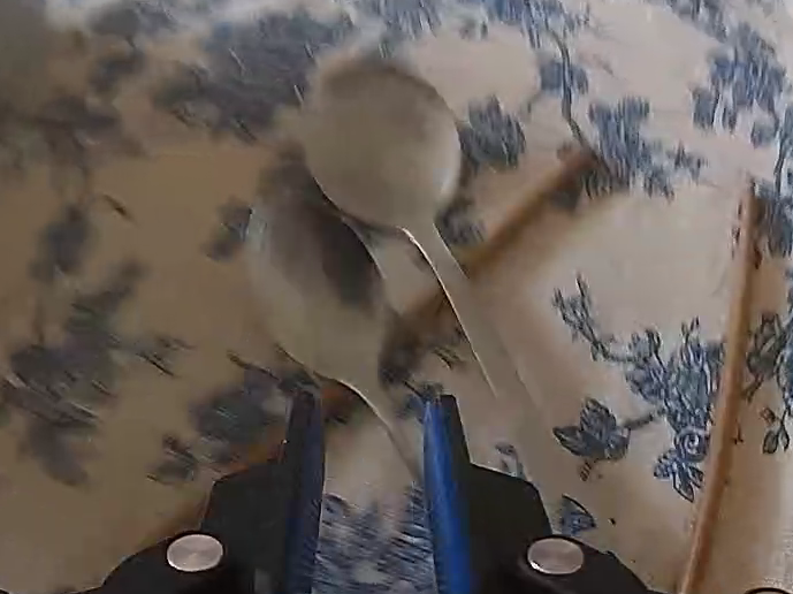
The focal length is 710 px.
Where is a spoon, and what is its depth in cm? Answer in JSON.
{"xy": [317, 281], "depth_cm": 17.4}
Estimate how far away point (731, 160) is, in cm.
20.6
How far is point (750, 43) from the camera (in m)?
0.240
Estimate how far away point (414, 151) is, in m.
0.203
